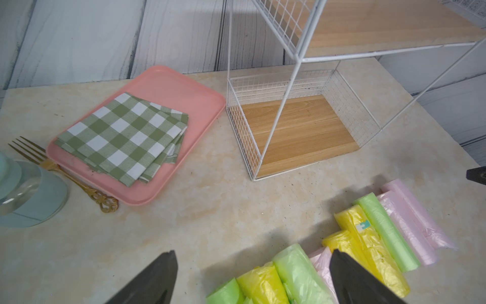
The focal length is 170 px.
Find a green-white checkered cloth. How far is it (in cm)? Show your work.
Location: (129, 137)
Edge pixels: (78, 122), (176, 156)
Apparent size = √((176 − 78)² + (156 − 122)²) = 104 px
Physical size ≈ 18.9 cm
Depth = focal length × physical size / apparent size = 170 × 18.9 / 104 = 30.9 cm
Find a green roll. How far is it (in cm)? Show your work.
Location: (402, 254)
Edge pixels: (381, 237), (396, 227)
Apparent size = √((396 − 381)² + (237 − 227)²) = 18 px
Physical size ≈ 3.3 cm
Depth = focal length × physical size / apparent size = 170 × 3.3 / 18 = 31.2 cm
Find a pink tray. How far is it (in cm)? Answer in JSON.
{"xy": [161, 86], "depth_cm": 41.8}
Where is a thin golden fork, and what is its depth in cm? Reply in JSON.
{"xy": [107, 202], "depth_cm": 28.4}
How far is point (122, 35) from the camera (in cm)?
36.9
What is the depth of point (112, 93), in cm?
38.8
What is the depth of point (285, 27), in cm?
16.1
